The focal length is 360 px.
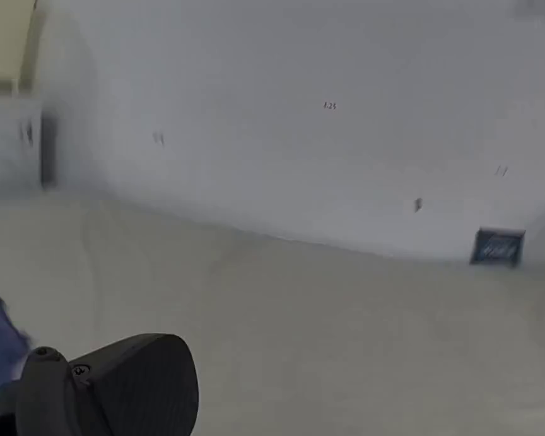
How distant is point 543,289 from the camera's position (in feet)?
2.32

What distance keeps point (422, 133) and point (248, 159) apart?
0.59 meters

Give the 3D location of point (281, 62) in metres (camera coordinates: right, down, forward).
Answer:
(0.009, -0.508, 1.123)

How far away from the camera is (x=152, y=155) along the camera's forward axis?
1.34 metres

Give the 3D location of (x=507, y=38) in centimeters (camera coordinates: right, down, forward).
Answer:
(74.5, -59.3, 88.7)

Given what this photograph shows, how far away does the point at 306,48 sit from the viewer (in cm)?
109.0

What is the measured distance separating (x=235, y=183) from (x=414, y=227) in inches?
24.99

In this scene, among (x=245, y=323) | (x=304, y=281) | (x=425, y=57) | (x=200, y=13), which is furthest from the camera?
(x=200, y=13)

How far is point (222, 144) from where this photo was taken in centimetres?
124.6

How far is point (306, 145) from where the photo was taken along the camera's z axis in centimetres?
116.6

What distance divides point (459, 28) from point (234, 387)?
1.16 metres

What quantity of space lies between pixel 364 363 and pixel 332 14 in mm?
1024

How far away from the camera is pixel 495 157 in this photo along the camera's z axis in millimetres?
1000

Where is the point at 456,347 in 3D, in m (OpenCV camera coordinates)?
(0.310, 0.247, 0.565)

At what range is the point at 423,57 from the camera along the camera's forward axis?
990 mm

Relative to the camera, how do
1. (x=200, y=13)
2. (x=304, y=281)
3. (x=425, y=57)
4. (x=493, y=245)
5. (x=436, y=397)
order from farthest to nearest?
(x=200, y=13)
(x=493, y=245)
(x=425, y=57)
(x=304, y=281)
(x=436, y=397)

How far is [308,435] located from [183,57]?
1.21 meters

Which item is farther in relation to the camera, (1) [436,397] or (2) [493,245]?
(2) [493,245]

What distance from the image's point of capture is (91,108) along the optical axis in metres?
1.39

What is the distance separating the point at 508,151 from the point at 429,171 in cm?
28.7

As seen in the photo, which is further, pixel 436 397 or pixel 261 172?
pixel 261 172

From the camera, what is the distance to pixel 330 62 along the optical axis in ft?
3.54

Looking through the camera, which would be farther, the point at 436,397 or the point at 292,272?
the point at 292,272
